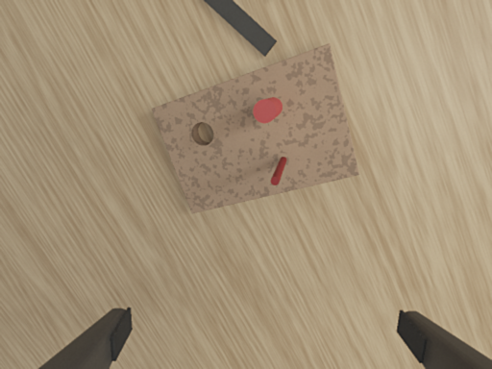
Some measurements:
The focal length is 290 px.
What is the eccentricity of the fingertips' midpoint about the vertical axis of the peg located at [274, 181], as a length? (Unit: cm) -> 3.8 cm
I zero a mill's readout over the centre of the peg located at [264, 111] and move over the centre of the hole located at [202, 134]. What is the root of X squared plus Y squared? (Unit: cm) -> 4.5 cm
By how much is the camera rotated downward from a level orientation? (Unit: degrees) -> 68°
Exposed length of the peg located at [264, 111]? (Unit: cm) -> 3.1 cm
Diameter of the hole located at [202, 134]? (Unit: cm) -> 1.4 cm
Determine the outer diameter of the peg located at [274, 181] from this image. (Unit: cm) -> 0.4 cm
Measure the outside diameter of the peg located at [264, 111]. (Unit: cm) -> 1.1 cm
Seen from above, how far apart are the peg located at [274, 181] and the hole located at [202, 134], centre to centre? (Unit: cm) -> 5.1 cm
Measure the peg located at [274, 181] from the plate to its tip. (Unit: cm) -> 4.2 cm
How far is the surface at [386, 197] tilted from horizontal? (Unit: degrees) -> 0°
